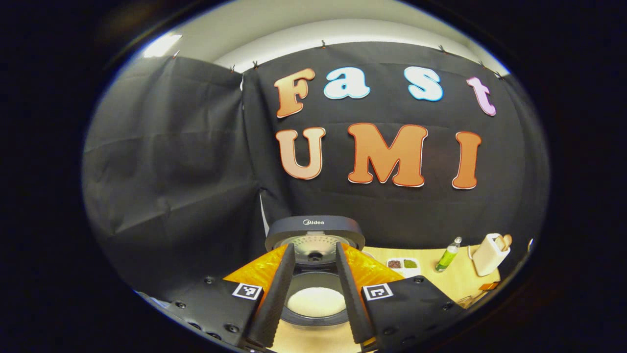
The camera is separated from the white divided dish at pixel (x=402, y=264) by 0.517 m.
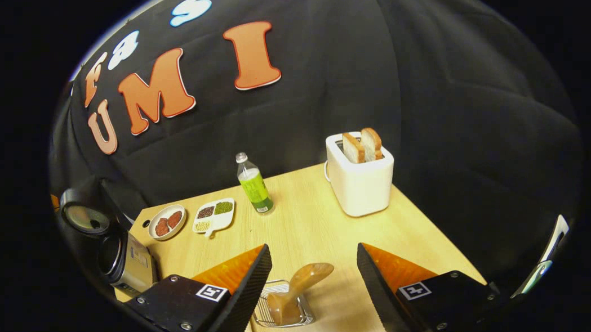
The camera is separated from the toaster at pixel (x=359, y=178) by 0.351 m.
